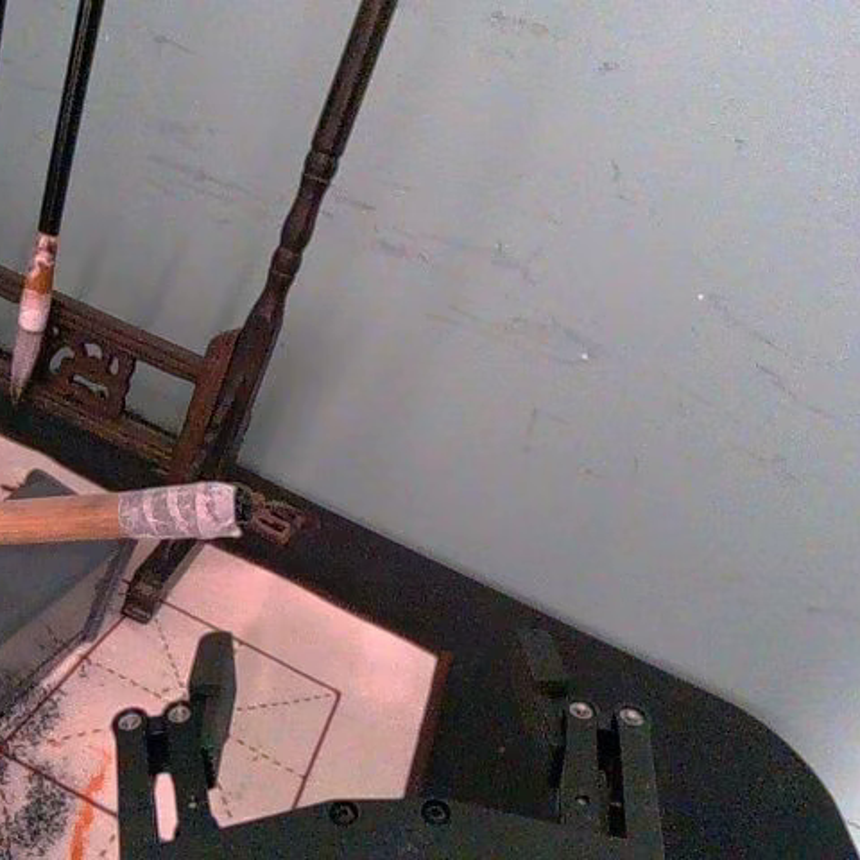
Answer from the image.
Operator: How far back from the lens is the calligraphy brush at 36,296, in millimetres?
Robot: 308
